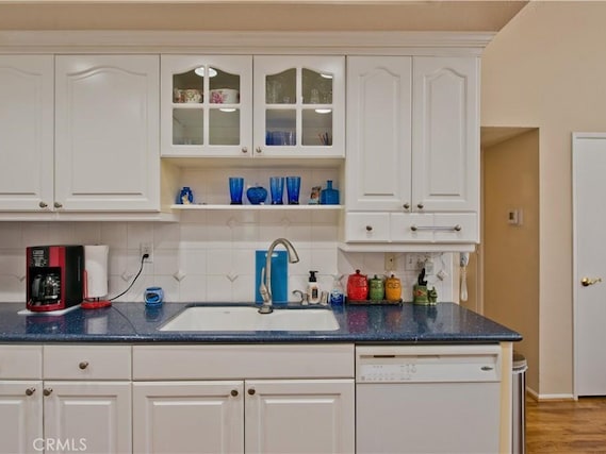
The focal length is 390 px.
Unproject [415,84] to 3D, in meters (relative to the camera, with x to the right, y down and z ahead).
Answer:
(0.56, -0.70, 1.92)

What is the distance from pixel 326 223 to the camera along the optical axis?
2.25 m

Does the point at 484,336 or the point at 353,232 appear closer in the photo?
the point at 484,336

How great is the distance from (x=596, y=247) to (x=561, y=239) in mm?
272

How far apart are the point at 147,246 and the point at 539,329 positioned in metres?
2.72

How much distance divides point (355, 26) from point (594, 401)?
3020mm

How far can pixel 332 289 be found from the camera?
225cm

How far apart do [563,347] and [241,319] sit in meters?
2.34

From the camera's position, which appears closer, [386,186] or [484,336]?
[484,336]

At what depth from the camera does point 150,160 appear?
6.23ft

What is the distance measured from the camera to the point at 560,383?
2.81 metres

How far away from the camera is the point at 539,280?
2.80 metres

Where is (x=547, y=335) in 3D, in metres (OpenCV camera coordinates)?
(1.75, 0.78, 2.80)

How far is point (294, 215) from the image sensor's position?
88.3 inches

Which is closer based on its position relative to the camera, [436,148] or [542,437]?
[436,148]

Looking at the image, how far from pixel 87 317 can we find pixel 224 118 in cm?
117

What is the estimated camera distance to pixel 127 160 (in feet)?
6.20

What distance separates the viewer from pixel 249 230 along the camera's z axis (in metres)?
2.24

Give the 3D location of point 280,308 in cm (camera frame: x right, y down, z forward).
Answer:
(-12, 45, 210)

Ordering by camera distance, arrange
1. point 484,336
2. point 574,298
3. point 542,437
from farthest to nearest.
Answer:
point 574,298 > point 542,437 > point 484,336

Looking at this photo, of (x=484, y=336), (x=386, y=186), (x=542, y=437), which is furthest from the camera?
(x=542, y=437)

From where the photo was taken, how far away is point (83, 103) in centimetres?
188

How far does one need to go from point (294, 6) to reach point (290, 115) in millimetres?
476
